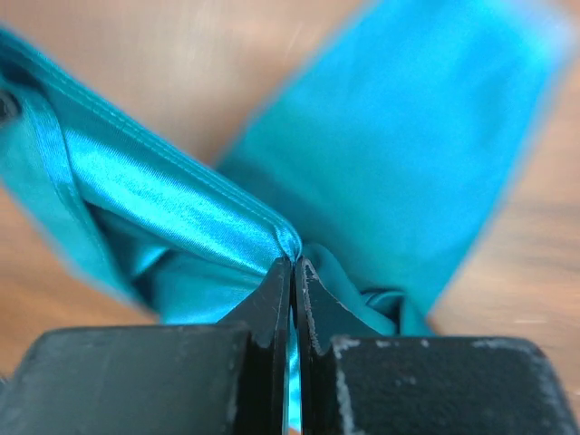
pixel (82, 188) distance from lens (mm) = 152
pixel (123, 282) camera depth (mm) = 195
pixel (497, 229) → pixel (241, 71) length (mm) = 196
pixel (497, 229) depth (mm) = 225
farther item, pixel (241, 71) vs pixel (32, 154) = pixel (241, 71)
